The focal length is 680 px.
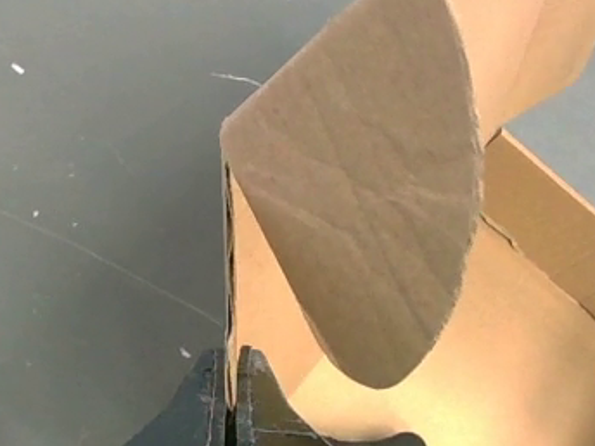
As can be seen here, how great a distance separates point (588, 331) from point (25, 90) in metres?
0.372

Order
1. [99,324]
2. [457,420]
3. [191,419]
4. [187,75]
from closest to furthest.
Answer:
1. [191,419]
2. [99,324]
3. [457,420]
4. [187,75]

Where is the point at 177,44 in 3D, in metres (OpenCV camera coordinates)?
(-0.075, -0.110, 0.423)

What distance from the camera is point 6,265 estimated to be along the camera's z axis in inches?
12.82

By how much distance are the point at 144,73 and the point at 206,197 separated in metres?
0.087

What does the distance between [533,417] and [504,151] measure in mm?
156

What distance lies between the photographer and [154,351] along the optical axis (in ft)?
1.104

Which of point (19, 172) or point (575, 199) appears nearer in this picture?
point (19, 172)

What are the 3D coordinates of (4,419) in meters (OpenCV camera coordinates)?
(-0.136, 0.091, 0.295)

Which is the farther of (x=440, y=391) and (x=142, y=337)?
(x=440, y=391)

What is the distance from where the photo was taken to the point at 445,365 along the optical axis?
0.392m

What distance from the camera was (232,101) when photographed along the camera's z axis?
421 millimetres

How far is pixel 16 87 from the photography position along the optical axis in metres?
0.369

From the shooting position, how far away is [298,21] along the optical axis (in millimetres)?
469

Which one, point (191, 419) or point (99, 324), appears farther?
point (99, 324)

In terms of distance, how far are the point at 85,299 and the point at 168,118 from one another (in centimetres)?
12.3

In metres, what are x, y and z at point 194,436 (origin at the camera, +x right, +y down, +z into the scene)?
(-0.015, 0.030, 0.092)

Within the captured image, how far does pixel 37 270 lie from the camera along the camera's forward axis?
331 millimetres

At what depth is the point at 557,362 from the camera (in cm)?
42.3

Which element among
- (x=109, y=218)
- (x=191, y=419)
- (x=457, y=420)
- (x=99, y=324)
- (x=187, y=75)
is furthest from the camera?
(x=187, y=75)

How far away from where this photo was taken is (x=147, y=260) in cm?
35.6

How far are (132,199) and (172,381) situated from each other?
0.337ft

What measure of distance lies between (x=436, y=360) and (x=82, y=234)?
21.0 centimetres
